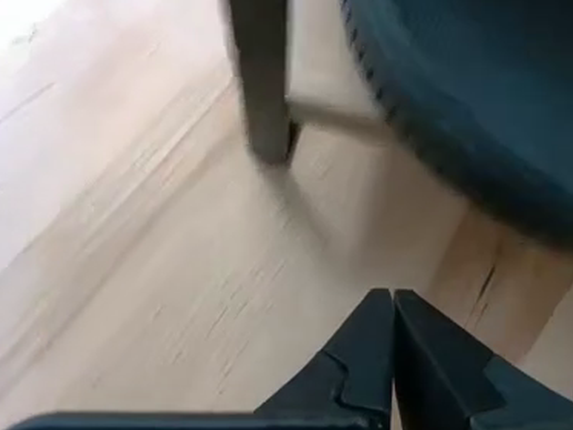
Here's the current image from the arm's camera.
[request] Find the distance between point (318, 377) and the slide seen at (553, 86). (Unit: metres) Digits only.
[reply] 0.066
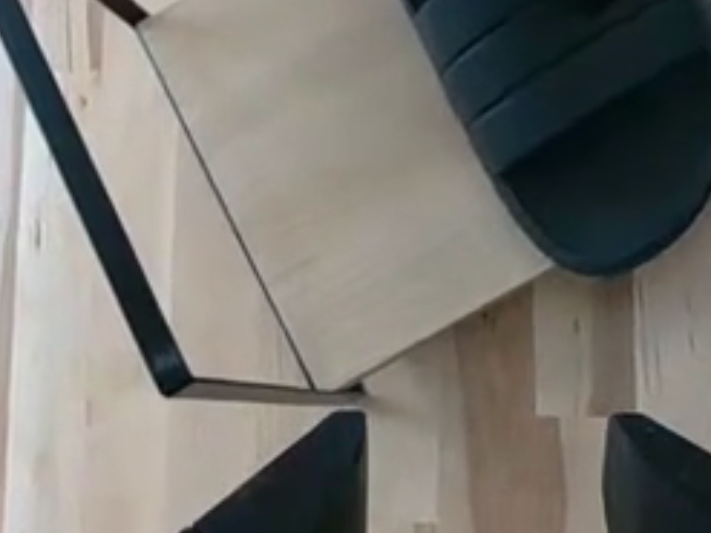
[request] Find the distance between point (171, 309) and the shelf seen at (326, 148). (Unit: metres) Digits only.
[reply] 0.124
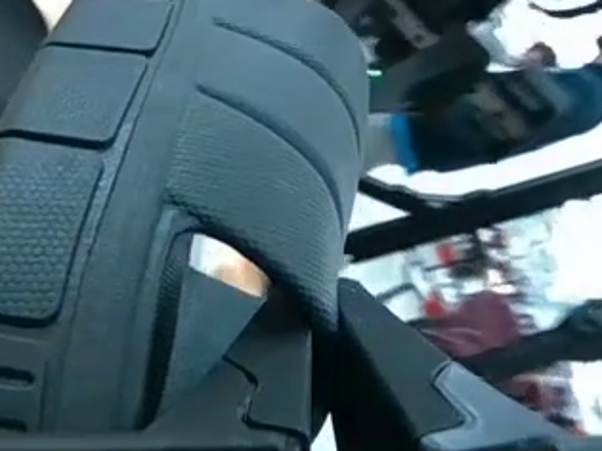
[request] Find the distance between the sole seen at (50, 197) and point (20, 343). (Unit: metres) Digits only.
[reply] 0.019
